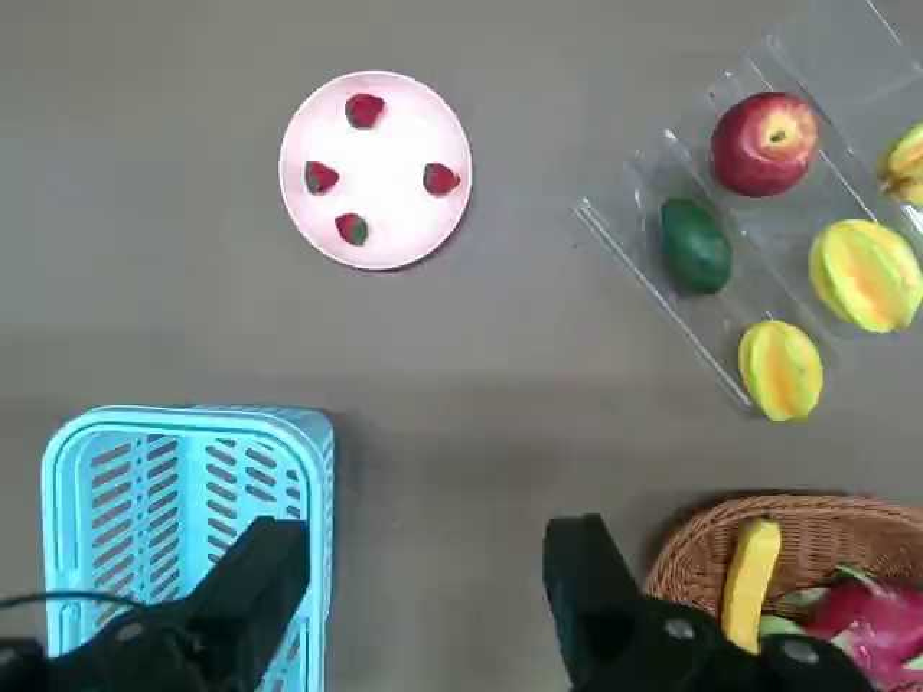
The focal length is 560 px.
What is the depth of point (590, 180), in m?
0.59
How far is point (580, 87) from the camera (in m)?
0.58
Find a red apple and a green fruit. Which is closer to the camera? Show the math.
Red apple: pixel (765, 140), depth ~ 43.2 cm
Green fruit: pixel (697, 248), depth ~ 51.7 cm
Depths: 43.2 < 51.7
Answer: red apple
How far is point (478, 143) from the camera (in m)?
0.59
